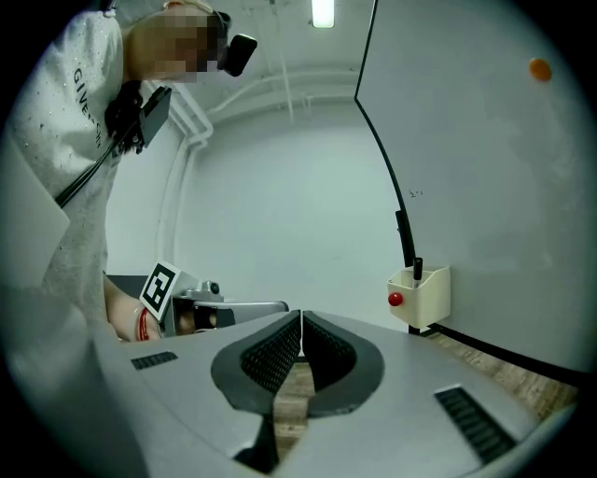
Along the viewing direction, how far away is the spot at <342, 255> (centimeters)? The depth is 148.2 centimeters.
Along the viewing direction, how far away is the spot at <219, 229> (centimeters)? The depth is 163.9 centimeters.
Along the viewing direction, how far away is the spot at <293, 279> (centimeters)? The depth is 148.4 centimeters.
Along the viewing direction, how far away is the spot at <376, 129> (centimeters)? The depth is 41.8 centimeters.
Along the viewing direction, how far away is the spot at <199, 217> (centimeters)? The depth is 169.1 centimeters.
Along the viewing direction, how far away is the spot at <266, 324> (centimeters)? The depth is 7.6 centimeters.
